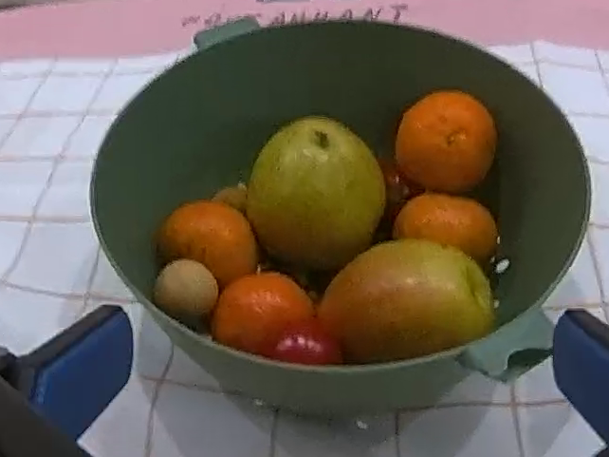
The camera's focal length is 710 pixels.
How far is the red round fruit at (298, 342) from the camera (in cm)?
25.9
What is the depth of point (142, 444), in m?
0.250
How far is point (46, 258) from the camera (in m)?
0.331
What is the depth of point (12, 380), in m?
0.090
